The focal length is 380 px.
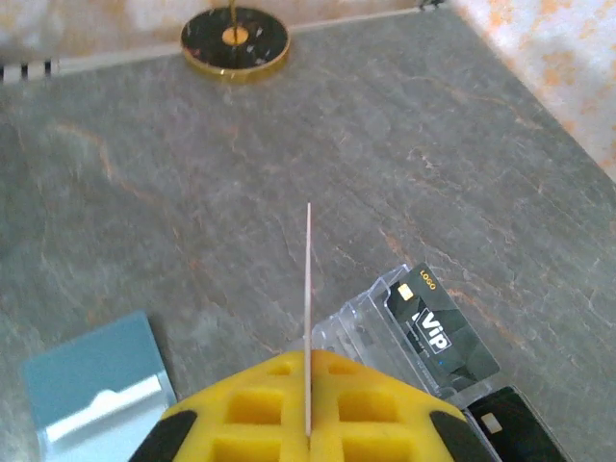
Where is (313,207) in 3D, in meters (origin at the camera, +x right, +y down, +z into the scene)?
(0.002, -0.023, 0.420)

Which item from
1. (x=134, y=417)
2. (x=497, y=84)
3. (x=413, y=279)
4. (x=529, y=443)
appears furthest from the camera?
(x=497, y=84)

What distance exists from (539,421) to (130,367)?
0.999 feet

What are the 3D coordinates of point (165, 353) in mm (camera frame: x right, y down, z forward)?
(-131, 112, 333)

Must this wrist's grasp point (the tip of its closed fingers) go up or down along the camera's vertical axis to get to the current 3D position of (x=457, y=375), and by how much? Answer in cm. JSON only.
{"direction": "down", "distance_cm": 6.5}

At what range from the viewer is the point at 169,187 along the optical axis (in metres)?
0.42

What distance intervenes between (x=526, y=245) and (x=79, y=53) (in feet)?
2.25

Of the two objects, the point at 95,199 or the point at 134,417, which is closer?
the point at 134,417

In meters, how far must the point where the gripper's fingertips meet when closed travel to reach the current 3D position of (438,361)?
0.20

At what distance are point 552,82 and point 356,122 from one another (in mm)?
293

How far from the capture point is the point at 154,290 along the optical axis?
0.36 meters

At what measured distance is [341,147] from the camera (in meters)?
0.47

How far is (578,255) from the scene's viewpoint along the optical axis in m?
0.41

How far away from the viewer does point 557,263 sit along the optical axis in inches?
15.96

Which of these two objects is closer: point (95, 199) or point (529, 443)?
point (529, 443)

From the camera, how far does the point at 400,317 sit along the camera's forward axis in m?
0.28

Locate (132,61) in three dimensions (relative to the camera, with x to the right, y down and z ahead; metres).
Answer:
(-0.251, -0.233, 0.522)

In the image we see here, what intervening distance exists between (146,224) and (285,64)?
0.993 feet

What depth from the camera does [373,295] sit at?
29.2cm

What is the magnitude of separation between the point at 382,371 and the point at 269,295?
0.432 ft

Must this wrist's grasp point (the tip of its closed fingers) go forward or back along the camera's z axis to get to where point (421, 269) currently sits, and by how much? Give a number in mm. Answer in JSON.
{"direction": "forward", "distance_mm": 179}

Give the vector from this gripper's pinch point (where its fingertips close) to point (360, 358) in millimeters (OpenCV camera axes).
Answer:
(38, 68, 203)

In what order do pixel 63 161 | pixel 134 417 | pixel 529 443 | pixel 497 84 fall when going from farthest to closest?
pixel 497 84 → pixel 63 161 → pixel 134 417 → pixel 529 443

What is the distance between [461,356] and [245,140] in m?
0.34

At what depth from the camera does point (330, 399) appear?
67 mm

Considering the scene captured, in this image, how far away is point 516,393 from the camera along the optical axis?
0.23m

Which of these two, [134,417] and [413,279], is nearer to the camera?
[413,279]
